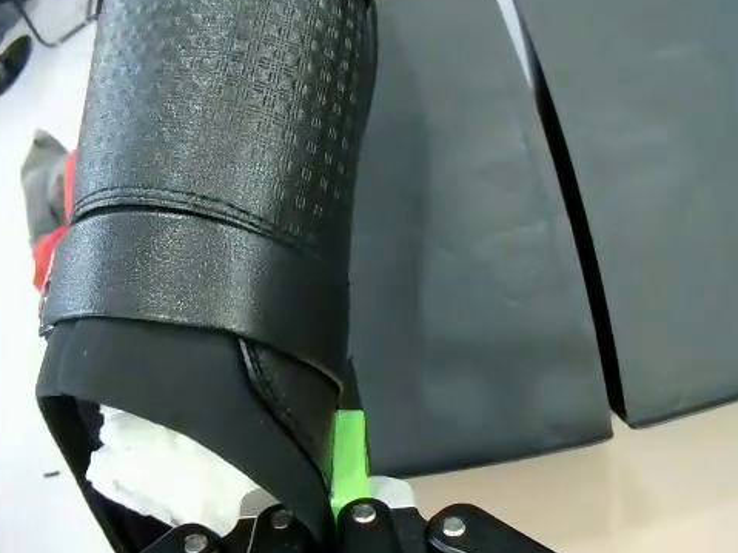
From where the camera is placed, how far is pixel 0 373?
1.76 m

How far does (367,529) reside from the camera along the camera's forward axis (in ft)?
0.33

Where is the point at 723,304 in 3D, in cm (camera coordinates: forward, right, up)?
(23.5, 17.3, -1.2)

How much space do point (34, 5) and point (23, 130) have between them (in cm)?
84.3

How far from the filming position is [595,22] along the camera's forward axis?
246mm

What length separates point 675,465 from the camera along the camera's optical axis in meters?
0.28

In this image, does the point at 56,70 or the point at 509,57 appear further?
the point at 56,70

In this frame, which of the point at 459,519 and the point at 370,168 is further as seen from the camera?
the point at 370,168

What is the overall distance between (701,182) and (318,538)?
238mm

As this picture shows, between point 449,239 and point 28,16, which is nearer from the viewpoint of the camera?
point 449,239

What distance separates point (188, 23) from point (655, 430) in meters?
0.31

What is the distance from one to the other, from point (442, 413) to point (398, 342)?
42 millimetres

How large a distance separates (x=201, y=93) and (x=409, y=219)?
17.2 centimetres

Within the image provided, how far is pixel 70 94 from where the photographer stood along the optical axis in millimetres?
1970

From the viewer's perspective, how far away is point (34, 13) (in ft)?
7.42

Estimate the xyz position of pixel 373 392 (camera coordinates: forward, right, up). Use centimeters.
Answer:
(27.9, 0.3, -5.8)

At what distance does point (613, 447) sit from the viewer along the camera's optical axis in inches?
11.78

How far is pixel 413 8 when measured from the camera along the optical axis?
10.63 inches

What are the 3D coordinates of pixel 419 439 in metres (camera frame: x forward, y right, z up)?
(0.273, 0.026, -0.082)

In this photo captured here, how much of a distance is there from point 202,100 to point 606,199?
20.3 centimetres

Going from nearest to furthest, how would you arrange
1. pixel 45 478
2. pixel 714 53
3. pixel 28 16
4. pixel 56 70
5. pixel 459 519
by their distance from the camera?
pixel 459 519 < pixel 714 53 < pixel 45 478 < pixel 56 70 < pixel 28 16

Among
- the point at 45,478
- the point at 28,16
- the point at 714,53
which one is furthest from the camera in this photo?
the point at 28,16

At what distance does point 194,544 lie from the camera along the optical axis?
9.4 cm
